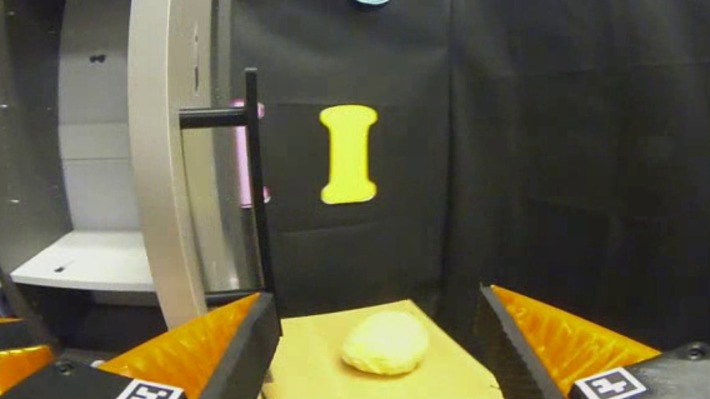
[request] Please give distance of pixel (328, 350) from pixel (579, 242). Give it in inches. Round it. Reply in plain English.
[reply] The actual distance between pixel (328, 350) and pixel (579, 242) is close to 25 inches.
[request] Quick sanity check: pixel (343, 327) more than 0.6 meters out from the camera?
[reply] yes
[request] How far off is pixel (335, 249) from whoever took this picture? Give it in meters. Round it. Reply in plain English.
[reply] In this image, the depth of pixel (335, 249) is roughly 1.14 meters.
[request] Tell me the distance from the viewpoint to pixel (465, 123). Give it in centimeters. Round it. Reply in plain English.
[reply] Pixel (465, 123) appears at a camera distance of 116 centimeters.
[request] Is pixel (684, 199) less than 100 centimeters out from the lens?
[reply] yes
